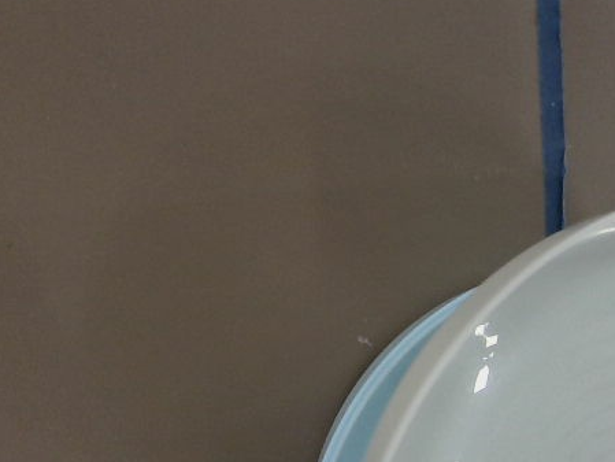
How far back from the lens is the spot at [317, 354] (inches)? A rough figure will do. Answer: 8
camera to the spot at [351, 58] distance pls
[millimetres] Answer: 209
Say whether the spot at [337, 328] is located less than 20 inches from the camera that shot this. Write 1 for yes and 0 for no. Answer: 1
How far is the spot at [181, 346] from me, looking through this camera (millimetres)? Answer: 199
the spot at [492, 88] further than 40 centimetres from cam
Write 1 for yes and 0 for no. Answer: 0
